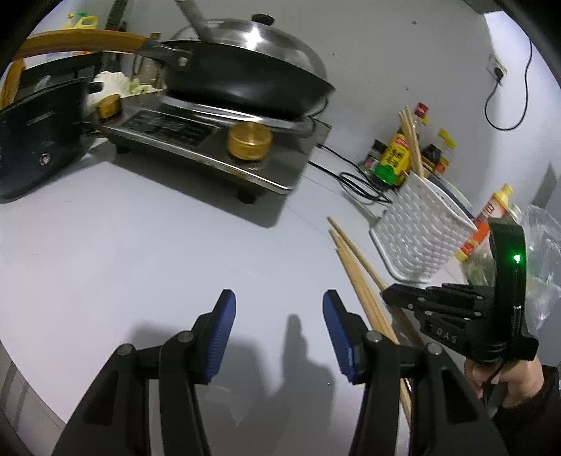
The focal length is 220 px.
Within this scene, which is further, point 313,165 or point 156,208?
point 313,165

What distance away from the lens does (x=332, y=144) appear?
1.923 feet

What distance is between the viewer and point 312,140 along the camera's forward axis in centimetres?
28.2

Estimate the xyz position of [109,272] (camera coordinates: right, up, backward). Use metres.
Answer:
(-0.135, -0.027, -0.133)

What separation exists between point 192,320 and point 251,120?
0.237m

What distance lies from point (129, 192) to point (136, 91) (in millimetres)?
380

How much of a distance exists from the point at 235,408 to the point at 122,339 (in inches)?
3.42

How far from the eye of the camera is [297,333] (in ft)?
0.514

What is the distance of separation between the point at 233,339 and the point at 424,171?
2.018 ft

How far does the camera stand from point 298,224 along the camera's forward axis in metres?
0.263

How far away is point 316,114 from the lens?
0.526m

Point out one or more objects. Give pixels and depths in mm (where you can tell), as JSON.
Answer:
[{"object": "dark appliance", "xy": [32, 137]}, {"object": "plastic bag", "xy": [540, 253]}, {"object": "lidded black wok", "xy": [245, 77], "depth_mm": 197}, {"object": "power cord", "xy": [352, 178]}, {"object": "loose chopsticks", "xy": [358, 274], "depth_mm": 224}, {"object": "steel stove", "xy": [210, 140], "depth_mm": 195}]

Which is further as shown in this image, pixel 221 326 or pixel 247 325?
pixel 247 325

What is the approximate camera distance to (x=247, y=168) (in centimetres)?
18.5

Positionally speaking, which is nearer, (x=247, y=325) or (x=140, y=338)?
(x=140, y=338)

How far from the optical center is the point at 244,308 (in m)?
0.159

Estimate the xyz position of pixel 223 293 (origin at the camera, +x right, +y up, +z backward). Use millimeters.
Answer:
(-30, -30, -115)

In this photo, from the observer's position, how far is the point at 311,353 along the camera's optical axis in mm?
147
